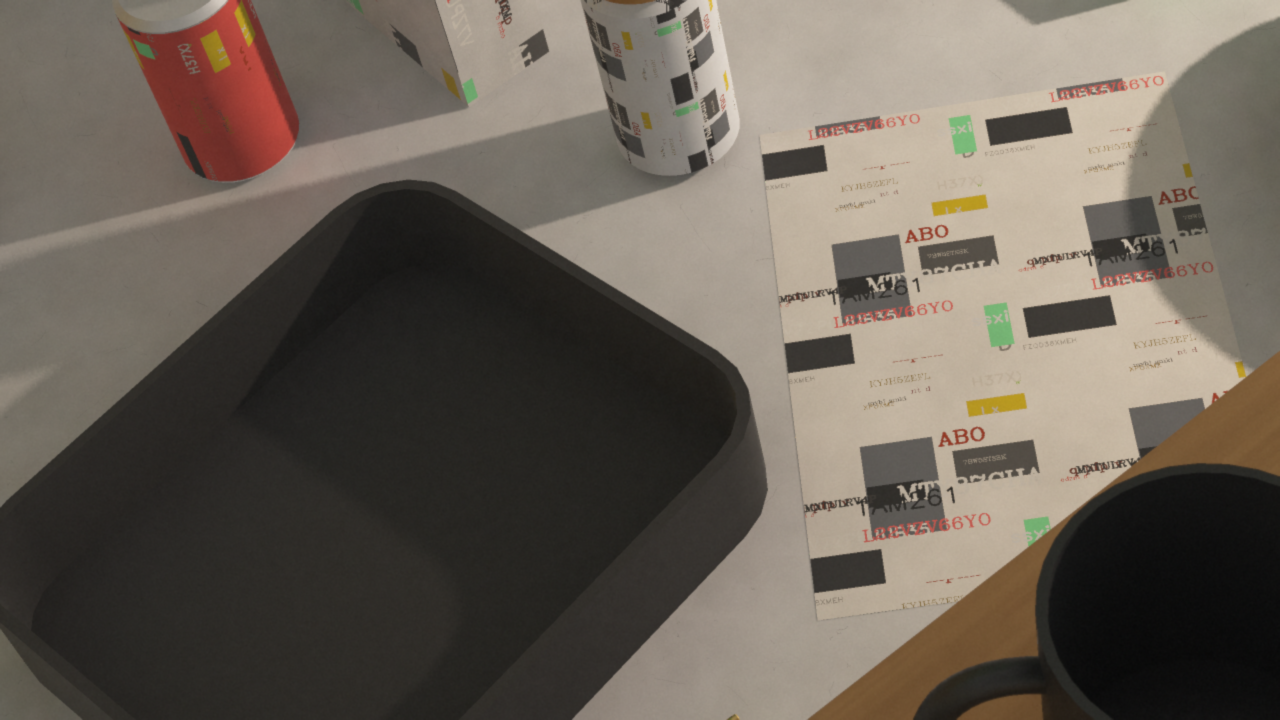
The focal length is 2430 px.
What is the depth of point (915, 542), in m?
1.096
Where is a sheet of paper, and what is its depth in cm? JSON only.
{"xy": [985, 325], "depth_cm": 116.4}
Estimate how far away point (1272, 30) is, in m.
1.248
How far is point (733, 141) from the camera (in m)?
1.254
